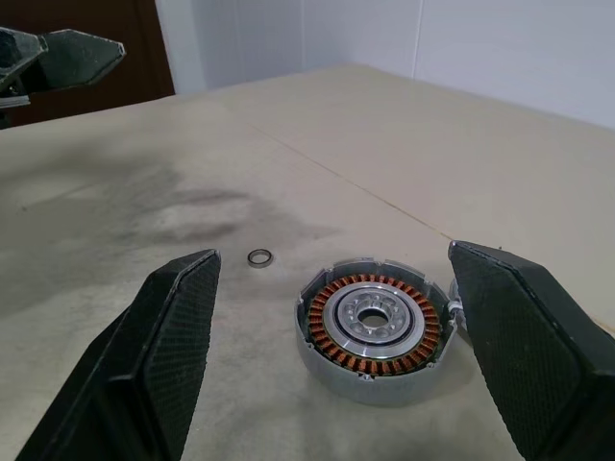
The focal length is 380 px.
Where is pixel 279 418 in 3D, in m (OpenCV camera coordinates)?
(-0.011, 0.088, 0.179)

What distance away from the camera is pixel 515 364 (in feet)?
0.236

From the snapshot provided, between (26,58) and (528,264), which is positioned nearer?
(528,264)

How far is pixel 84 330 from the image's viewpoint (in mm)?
229

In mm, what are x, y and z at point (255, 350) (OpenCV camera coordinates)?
(-26, 66, 210)

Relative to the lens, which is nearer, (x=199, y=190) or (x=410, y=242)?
(x=410, y=242)

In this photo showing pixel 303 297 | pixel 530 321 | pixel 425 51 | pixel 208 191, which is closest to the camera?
pixel 530 321

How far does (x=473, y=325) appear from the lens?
8.9 centimetres

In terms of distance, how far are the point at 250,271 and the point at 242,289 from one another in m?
0.019

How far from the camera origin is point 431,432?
0.168m

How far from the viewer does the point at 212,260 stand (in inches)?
3.81

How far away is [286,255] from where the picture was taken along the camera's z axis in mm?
284

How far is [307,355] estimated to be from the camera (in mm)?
191

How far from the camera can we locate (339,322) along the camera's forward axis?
199 millimetres

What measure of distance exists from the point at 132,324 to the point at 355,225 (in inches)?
10.24

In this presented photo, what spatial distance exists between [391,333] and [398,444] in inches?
1.95

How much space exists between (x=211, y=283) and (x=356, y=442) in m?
0.117

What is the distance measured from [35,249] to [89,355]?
294mm

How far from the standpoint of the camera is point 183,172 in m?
0.404

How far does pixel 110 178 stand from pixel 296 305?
0.291 metres

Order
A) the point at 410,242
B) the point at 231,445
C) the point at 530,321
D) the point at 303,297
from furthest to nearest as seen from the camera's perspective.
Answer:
the point at 410,242, the point at 303,297, the point at 231,445, the point at 530,321

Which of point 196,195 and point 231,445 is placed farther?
point 196,195

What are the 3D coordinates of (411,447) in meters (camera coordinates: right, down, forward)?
(0.047, 0.094, 0.164)
